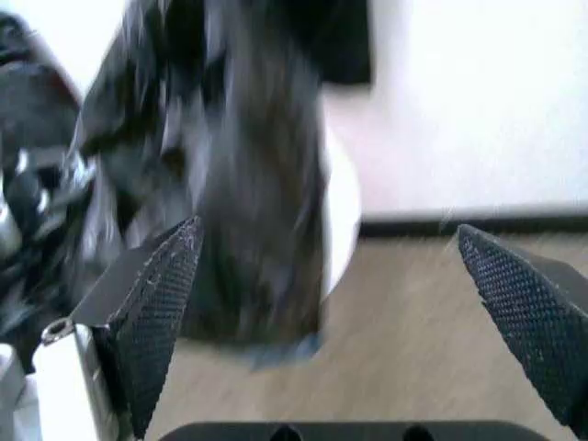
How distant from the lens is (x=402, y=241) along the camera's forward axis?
650 millimetres

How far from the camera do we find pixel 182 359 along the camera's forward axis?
2.223ft

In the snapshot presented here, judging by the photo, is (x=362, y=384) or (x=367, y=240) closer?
(x=362, y=384)

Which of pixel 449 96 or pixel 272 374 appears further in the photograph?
pixel 272 374

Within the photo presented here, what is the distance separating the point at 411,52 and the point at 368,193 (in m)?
0.226

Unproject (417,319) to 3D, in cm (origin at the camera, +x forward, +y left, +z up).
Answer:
(55.6, -23.9, -13.9)

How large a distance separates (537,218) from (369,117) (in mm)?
334

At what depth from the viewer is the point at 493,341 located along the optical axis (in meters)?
0.489

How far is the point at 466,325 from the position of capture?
0.519m

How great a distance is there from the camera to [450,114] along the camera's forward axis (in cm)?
46.9

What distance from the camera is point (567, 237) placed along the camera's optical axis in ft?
1.732

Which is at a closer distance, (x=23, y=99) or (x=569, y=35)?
(x=569, y=35)

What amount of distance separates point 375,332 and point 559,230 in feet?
1.164

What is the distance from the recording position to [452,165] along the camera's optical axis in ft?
1.706

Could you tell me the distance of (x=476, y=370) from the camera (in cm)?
47.5

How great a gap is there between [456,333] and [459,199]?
18.5cm

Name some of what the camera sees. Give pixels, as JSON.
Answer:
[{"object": "trash bin", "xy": [343, 214]}]

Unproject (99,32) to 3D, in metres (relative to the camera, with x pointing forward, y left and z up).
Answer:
(0.572, 0.372, 0.275)
